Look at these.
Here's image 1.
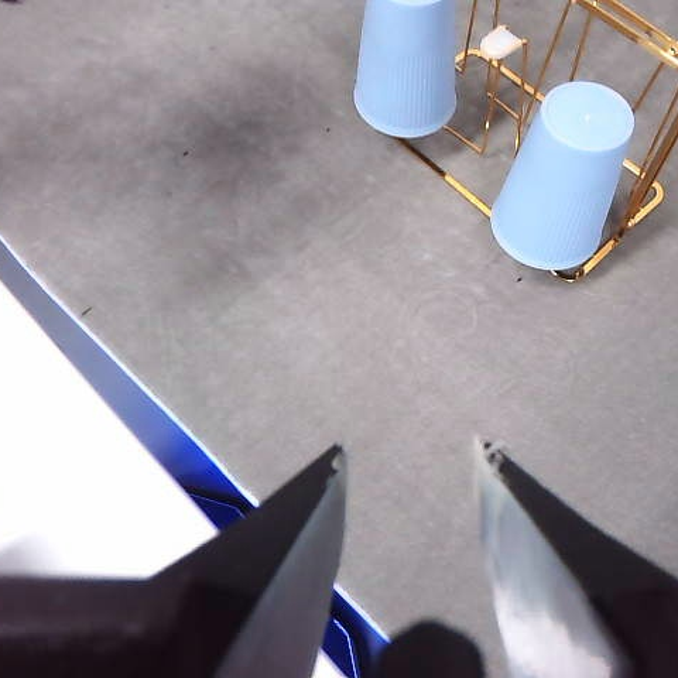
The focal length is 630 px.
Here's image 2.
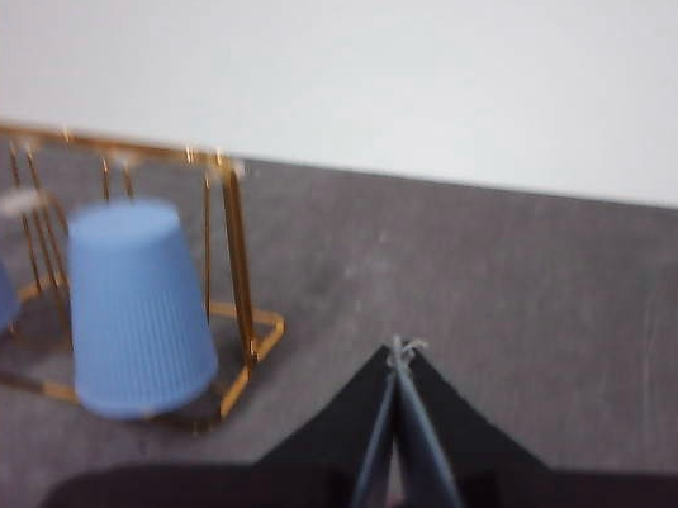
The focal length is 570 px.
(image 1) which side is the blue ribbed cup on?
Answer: Right
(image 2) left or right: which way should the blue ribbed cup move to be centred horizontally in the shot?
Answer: Right
